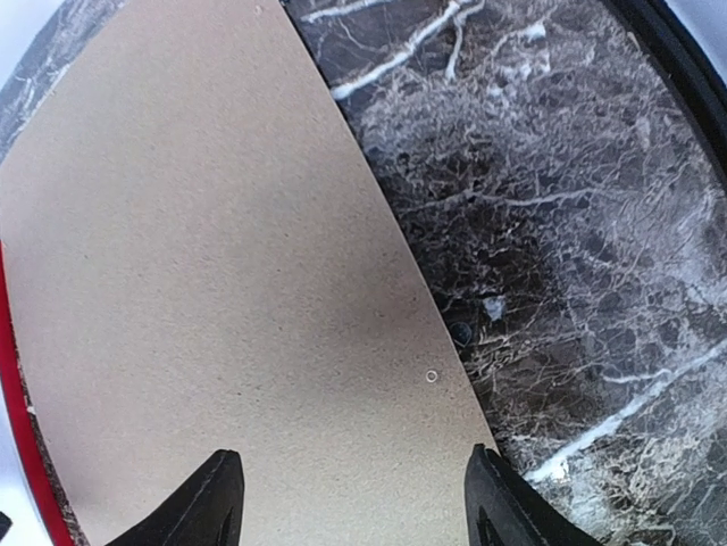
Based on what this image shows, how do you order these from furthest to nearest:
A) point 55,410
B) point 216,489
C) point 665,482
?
1. point 55,410
2. point 665,482
3. point 216,489

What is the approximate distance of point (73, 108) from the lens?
0.22m

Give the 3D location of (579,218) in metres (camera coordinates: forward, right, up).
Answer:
(0.113, 0.075, 0.018)

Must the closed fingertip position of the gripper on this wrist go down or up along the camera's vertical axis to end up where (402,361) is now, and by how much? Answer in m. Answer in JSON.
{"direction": "up", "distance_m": 0.022}

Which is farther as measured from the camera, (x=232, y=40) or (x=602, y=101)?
(x=232, y=40)

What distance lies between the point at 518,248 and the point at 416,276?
0.04 metres

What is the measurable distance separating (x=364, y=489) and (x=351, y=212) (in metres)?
0.11

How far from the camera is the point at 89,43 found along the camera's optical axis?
0.22m

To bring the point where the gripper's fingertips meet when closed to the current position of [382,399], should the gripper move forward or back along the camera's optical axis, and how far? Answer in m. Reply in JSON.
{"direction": "forward", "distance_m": 0.041}

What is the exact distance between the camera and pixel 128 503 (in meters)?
0.18

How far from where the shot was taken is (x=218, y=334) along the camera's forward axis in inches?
6.29

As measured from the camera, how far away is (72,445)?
20.6cm

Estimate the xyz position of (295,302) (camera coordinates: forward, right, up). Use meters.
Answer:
(0.147, -0.022, -0.011)

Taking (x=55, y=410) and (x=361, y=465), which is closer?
(x=361, y=465)

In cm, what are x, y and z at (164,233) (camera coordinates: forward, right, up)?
(17.3, -9.2, 1.9)

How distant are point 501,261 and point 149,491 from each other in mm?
216

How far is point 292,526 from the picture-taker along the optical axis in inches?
5.76

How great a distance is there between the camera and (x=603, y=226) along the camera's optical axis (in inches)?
4.34

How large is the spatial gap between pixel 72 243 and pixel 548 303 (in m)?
0.26

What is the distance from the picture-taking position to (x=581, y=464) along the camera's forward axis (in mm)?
109

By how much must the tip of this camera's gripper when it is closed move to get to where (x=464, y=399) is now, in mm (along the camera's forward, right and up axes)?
(31, 37, 9)

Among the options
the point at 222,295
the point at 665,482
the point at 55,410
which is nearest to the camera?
the point at 665,482

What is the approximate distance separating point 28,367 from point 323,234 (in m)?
0.28

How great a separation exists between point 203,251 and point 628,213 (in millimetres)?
169

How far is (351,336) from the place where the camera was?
0.14 metres

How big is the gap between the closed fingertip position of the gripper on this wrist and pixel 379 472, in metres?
0.05

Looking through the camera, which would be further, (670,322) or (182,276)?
(182,276)
